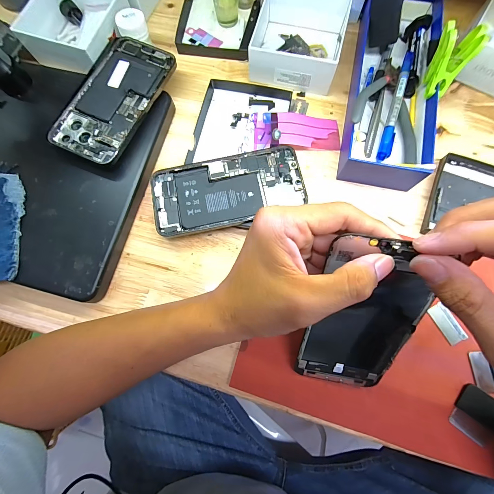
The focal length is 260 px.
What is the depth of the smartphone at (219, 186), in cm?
27.6
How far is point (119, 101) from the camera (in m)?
0.281
